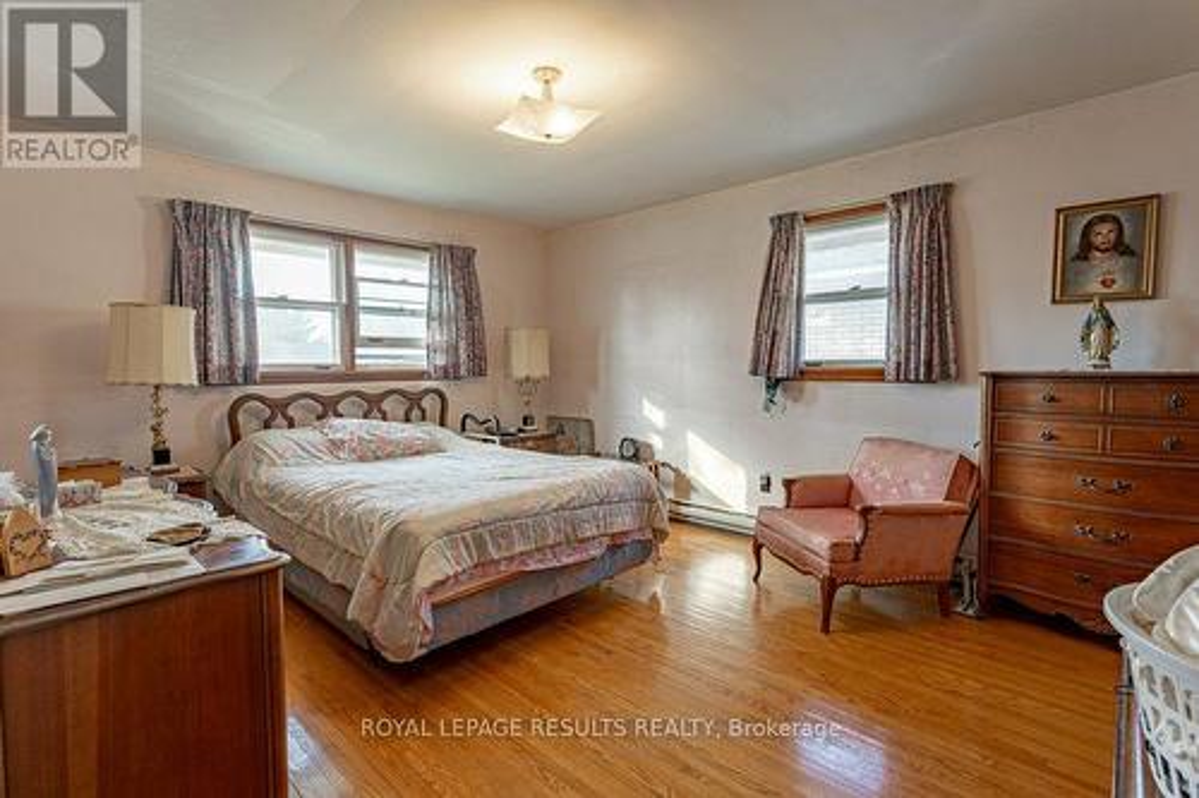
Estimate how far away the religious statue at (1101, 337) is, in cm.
269.3
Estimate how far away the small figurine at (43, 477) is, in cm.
153.1
